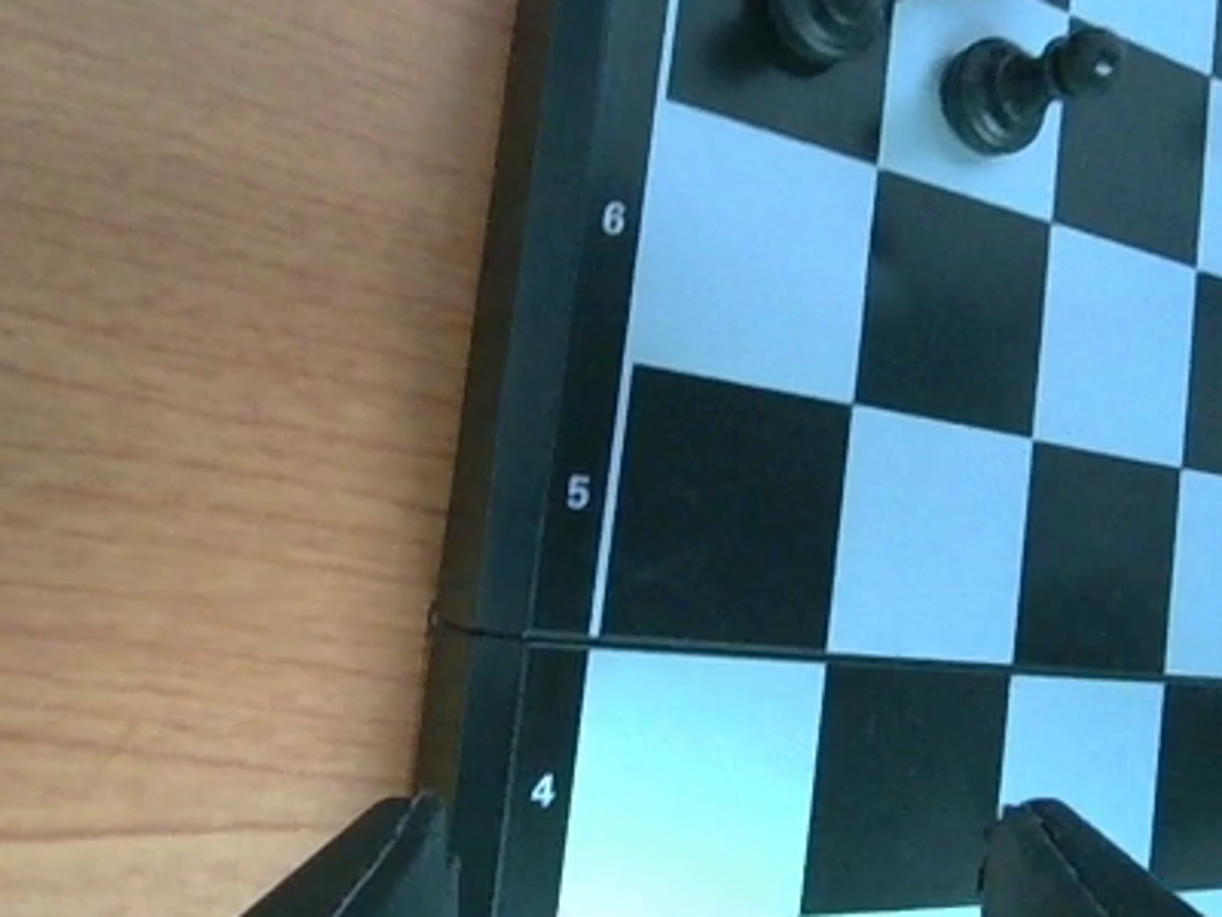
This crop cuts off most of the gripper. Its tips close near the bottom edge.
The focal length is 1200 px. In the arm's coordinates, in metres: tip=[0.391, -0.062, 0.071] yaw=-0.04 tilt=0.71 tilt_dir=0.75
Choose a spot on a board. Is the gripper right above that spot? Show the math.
Board: pixel (921, 484)
Where the gripper would land: (523, 774)
Gap right in the picture: about 0.056 m
Gap up in the picture: about 0.032 m
Picture right, in the arm's axes = (cos(yaw), sin(yaw)) = (cos(-0.04), sin(-0.04)) = (0.999, -0.040)
Picture up, in the arm's axes = (-sin(yaw), cos(yaw)) = (0.040, 0.999)
Move = gap right * picture right + gap up * picture up = 0.056 * (0.999, -0.040) + 0.032 * (0.040, 0.999) = (0.057, 0.030) m
Goal = tip + move = (0.391, -0.062) + (0.057, 0.030) = (0.448, -0.032) m
Distance to move = sqrt(0.057^2 + 0.030^2) = 0.064 m
Lined up (within 0.02 m)? 0.064 >= 0.02, so no
